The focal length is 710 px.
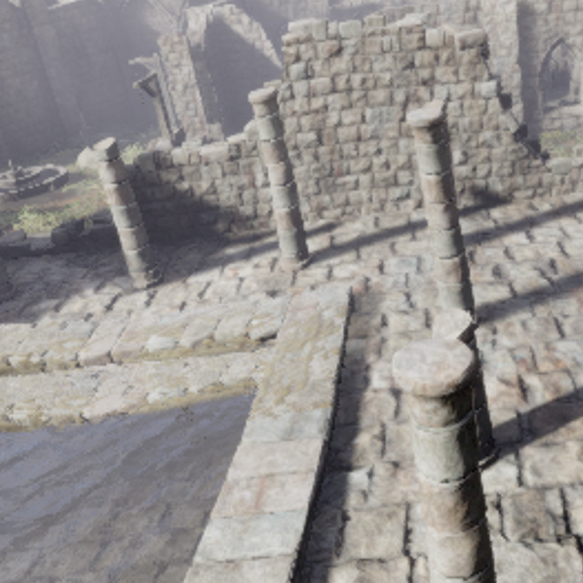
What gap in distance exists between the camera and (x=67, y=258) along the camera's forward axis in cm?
2009

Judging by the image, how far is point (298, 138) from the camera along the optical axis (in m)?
17.8

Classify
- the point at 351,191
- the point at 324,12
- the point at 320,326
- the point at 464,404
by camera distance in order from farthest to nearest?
1. the point at 324,12
2. the point at 351,191
3. the point at 320,326
4. the point at 464,404

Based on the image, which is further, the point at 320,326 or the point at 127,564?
the point at 320,326

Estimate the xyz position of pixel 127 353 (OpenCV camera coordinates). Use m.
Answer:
(-2.87, 1.10, 14.39)

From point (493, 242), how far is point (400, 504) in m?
8.03

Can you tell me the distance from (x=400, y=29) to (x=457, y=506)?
13286 millimetres

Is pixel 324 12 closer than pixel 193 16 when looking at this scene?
No

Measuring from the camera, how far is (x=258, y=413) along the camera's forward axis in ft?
37.0

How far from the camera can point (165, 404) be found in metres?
13.3

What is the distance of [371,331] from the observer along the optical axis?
1323 cm

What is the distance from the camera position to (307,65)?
16.9m

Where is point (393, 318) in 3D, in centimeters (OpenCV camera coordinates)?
(199, 49, 1351)

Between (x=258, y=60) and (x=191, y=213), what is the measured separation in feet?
72.3

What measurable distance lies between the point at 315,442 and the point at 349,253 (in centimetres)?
694

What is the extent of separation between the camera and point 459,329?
28.7 ft

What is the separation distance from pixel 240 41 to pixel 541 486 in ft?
111

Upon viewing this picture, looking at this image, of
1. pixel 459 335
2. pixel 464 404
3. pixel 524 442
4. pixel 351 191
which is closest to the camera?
pixel 464 404

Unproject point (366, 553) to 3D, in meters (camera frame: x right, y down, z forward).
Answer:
(0.97, 3.14, 8.81)

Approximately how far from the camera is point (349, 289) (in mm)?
14209

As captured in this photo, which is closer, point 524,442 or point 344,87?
point 524,442

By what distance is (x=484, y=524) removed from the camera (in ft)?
18.6

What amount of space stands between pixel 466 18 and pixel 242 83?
15718 mm
